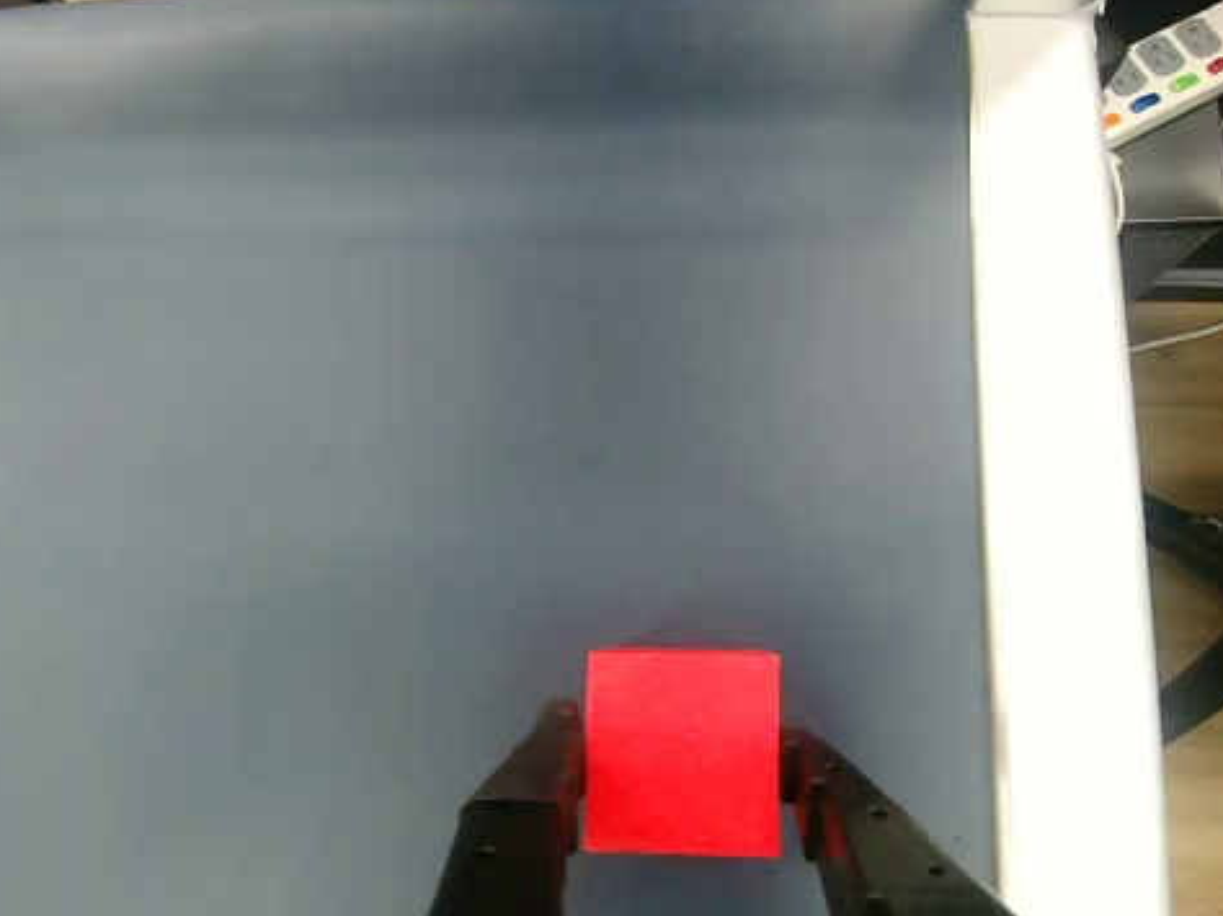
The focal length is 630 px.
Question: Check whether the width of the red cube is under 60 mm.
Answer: yes

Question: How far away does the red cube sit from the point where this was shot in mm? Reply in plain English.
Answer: Somewhere near 125 mm.

